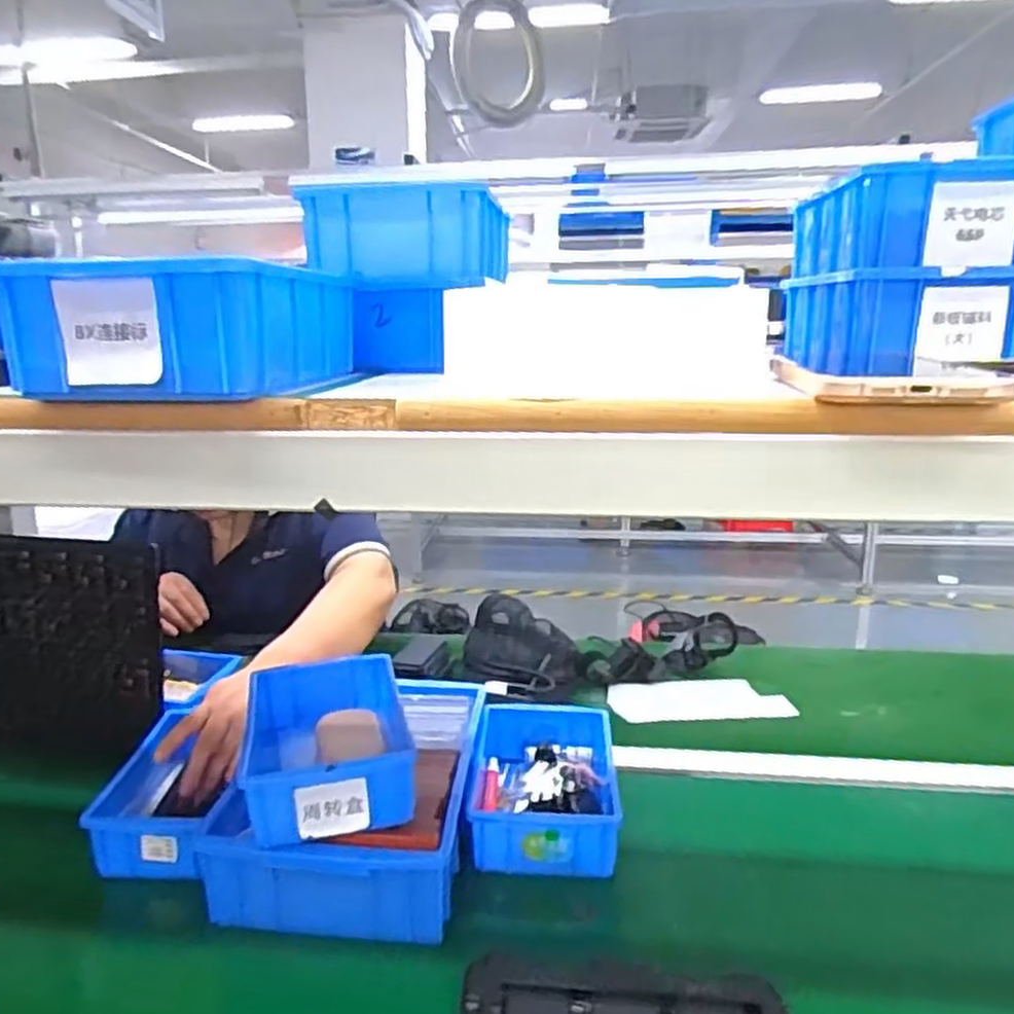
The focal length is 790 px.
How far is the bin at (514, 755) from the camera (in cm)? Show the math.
Endpoints: (543, 704), (543, 876)
True size ≈ 17.0 cm
Size in the image = 876 - 704 = 172 px
Depth = focal length · true size / size in the image = 790 · 17.0 / 172 = 78.1 cm
